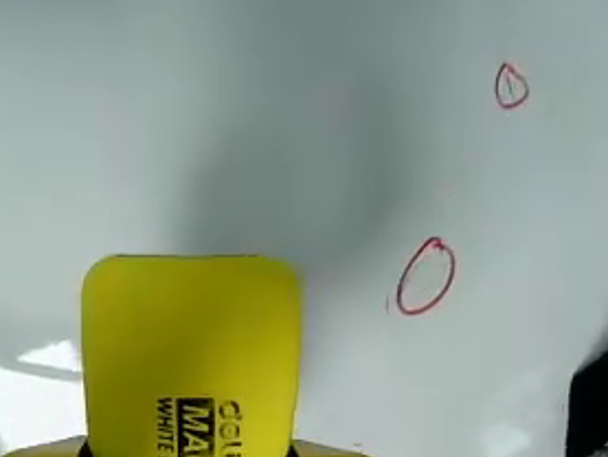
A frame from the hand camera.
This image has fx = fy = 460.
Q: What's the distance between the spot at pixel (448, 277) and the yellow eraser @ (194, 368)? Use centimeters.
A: 16.5 cm
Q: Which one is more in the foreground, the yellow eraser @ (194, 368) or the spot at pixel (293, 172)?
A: The yellow eraser @ (194, 368)
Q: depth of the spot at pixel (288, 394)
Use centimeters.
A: 9.9 cm
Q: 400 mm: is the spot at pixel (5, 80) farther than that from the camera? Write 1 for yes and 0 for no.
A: 0
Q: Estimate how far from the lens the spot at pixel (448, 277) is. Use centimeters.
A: 22.7 cm
